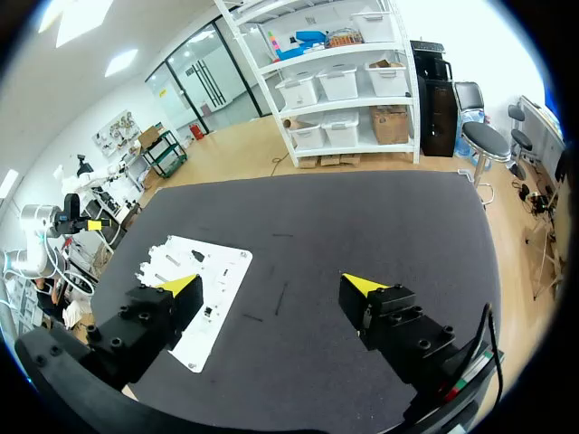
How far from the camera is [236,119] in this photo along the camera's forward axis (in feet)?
10.458

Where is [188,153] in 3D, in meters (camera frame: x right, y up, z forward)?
(-1.785, 1.151, 3.379)

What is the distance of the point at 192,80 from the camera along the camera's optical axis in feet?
8.658

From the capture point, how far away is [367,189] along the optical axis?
355 millimetres

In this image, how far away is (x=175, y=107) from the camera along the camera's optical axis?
3.108m

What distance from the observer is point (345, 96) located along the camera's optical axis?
108.1cm

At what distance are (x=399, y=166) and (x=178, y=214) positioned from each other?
1.457 metres

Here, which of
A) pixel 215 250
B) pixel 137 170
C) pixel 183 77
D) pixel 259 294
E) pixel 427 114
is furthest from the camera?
pixel 137 170

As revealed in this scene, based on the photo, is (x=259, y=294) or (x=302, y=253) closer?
(x=259, y=294)

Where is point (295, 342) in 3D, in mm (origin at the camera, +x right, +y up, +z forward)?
(23, -183, 222)

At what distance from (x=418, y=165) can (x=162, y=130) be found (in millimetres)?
3669

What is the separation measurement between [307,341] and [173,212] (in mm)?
582

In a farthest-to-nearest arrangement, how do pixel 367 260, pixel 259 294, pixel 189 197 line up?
pixel 189 197 → pixel 259 294 → pixel 367 260

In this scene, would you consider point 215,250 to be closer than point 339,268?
No

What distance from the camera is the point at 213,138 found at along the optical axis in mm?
3248

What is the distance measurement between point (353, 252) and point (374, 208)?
98mm

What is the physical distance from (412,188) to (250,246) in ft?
1.137

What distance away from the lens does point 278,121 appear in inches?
55.75

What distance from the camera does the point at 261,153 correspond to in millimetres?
2101

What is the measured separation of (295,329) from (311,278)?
8.5 centimetres

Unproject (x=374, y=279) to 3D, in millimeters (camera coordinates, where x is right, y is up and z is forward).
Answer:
(138, -99, 239)

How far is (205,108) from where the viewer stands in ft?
10.101

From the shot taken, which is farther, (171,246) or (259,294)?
(171,246)
